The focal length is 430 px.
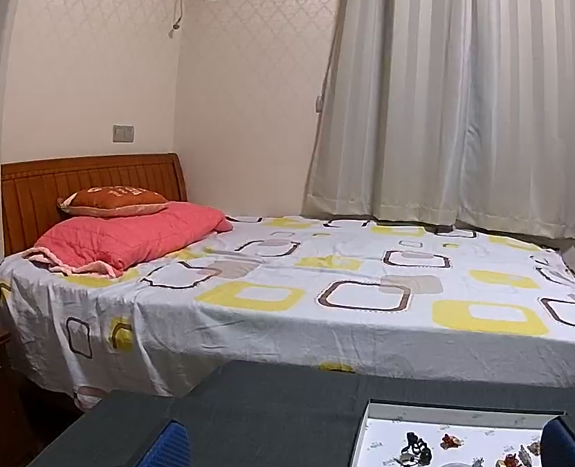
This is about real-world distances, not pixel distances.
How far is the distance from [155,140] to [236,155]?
0.499 metres

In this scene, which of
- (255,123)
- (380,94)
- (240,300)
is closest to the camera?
(240,300)

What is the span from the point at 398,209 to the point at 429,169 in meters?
0.263

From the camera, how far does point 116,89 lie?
80.07 inches

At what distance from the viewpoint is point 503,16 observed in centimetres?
182.8

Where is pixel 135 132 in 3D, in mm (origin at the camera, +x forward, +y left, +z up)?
(2236, 851, 576)

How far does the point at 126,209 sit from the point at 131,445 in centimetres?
115.4

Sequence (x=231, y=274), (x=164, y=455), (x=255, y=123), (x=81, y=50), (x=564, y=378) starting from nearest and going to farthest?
(x=164, y=455) → (x=564, y=378) → (x=231, y=274) → (x=81, y=50) → (x=255, y=123)

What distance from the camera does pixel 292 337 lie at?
0.896 metres

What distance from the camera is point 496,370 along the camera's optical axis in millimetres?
751

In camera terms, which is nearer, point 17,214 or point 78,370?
point 78,370

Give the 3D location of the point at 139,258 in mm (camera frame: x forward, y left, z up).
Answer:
(1406, 510, -70)

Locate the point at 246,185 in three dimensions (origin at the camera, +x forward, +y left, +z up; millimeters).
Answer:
(2480, 241, 284)

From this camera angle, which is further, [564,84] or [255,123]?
[255,123]

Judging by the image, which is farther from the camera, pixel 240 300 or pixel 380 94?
pixel 380 94

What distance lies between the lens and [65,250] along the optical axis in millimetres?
1362

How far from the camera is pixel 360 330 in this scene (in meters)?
0.853

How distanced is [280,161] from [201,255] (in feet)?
3.364

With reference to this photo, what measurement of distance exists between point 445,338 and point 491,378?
0.427 feet

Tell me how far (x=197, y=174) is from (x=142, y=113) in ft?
1.706

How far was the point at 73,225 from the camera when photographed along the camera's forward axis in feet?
4.842

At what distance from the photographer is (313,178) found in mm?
2298

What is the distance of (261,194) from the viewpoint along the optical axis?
246.2 centimetres
